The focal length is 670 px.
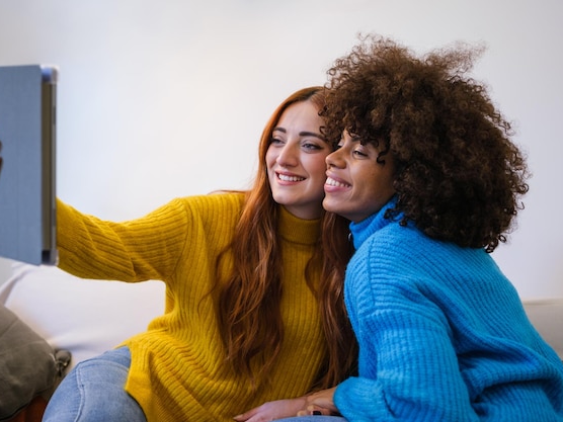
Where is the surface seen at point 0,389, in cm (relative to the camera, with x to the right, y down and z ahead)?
(-69, 44, 165)

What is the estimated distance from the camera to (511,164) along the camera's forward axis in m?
1.31

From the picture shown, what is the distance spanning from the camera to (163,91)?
7.89 ft

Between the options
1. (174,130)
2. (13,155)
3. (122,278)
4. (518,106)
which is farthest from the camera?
(174,130)

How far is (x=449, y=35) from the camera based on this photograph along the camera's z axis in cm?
206

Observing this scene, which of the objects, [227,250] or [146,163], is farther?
[146,163]

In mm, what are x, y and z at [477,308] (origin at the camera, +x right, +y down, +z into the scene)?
(338, 168, 1154)

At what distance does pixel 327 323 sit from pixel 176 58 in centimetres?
126

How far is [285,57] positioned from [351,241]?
0.87 meters

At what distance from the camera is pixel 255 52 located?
227cm

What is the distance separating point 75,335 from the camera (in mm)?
1931

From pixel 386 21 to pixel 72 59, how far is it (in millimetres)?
1172

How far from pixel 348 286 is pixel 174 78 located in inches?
55.9

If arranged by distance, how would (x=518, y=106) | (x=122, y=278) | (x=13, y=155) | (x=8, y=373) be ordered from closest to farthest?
(x=13, y=155), (x=122, y=278), (x=8, y=373), (x=518, y=106)

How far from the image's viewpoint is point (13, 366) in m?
1.71

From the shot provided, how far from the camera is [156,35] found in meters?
2.39

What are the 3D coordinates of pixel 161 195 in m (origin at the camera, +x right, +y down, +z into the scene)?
(-0.43, -0.05, 2.40)

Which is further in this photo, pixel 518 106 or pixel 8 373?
pixel 518 106

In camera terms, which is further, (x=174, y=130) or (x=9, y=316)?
(x=174, y=130)

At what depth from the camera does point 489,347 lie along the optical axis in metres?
1.12

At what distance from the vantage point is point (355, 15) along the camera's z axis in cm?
215

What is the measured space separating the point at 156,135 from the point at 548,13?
135 centimetres

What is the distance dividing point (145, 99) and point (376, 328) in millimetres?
1591
